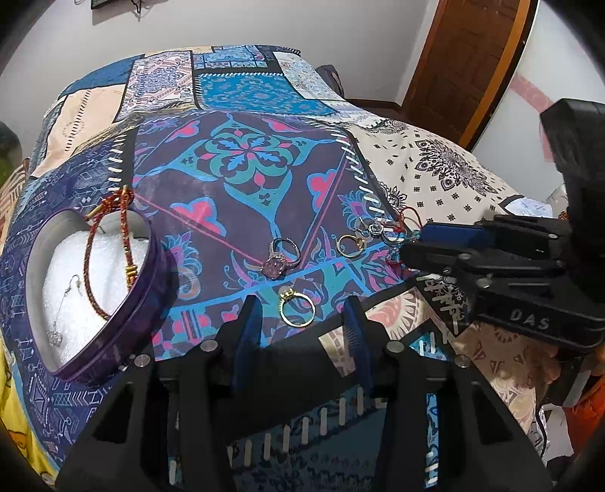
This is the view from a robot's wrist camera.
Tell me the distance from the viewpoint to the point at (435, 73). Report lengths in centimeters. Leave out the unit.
125.5
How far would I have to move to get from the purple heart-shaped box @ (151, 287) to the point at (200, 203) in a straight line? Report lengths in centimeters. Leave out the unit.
6.8
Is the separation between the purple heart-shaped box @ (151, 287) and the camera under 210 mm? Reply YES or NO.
YES
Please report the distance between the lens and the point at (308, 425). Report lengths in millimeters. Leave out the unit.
86
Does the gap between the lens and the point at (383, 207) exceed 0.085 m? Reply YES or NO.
YES
